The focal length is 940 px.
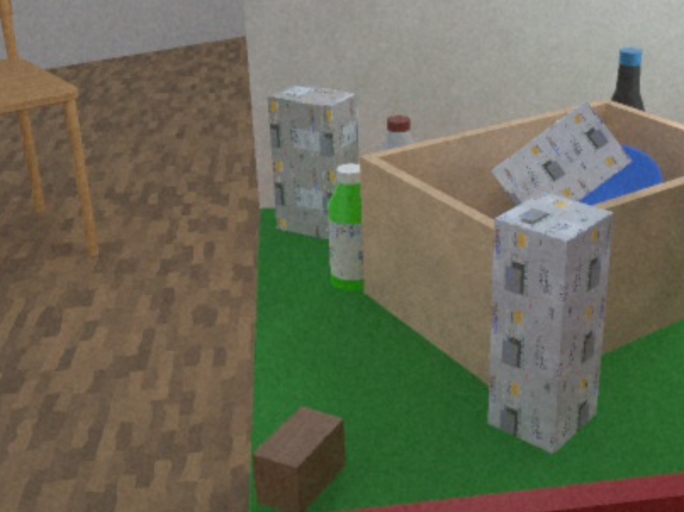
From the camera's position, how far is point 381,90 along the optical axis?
150.5 centimetres

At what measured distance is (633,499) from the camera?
1.826 ft

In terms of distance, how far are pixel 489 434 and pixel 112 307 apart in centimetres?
166.4

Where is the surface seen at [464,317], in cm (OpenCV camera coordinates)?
(12.1, 6.2, 93.1)

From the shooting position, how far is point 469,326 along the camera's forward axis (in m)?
0.926

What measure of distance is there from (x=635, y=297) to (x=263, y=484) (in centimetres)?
43.0

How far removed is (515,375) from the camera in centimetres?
82.2

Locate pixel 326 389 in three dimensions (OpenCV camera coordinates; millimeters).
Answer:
(-14, 130, 934)

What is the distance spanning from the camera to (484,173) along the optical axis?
1117 mm

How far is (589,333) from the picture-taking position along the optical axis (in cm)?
80.9

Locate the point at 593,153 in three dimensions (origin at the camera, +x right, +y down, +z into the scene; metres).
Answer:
(0.262, -0.107, 0.955)

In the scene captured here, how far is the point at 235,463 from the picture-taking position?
180.9cm

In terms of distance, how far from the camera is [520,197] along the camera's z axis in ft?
3.206

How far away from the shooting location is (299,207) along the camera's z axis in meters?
1.241
